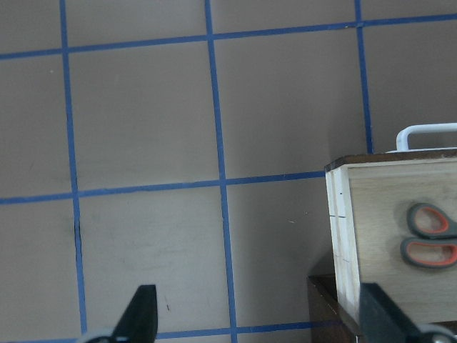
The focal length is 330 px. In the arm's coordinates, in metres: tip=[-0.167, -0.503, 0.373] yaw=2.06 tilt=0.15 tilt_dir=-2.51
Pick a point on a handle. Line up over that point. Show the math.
Handle: pixel (413, 128)
Where the gripper would land: (243, 217)
Offset right in the picture: about 0.200 m
Offset up in the picture: about 0.117 m
Picture right, in the arm's axes = (cos(yaw), sin(yaw)) = (cos(2.06), sin(2.06)) = (-0.470, 0.883)
Picture up, in the arm's axes = (-sin(yaw), cos(yaw)) = (-0.883, -0.470)
Move = offset right * picture right + offset up * picture up = 0.200 * (-0.470, 0.883) + 0.117 * (-0.883, -0.470) = (-0.197, 0.122) m
Goal = tip + move = (-0.167, -0.503) + (-0.197, 0.122) = (-0.364, -0.381) m
Length of the move = sqrt((-0.197)^2 + 0.122^2) = 0.232 m
Already lined up (within 0.02 m)? 0.232 >= 0.02, so no
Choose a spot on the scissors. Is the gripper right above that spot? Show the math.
Scissors: pixel (433, 250)
Where the gripper would land: (243, 217)
Offset right in the picture: about 0.233 m
Offset up in the picture: about -0.031 m
Picture right, in the arm's axes = (cos(yaw), sin(yaw)) = (cos(2.06), sin(2.06)) = (-0.470, 0.883)
Picture up, in the arm's axes = (-sin(yaw), cos(yaw)) = (-0.883, -0.470)
Move = offset right * picture right + offset up * picture up = 0.233 * (-0.470, 0.883) + (-0.031) * (-0.883, -0.470) = (-0.082, 0.220) m
Goal = tip + move = (-0.167, -0.503) + (-0.082, 0.220) = (-0.249, -0.283) m
Length of the move = sqrt((-0.082)^2 + 0.220^2) = 0.235 m
Lined up (within 0.02 m)? 0.235 >= 0.02, so no
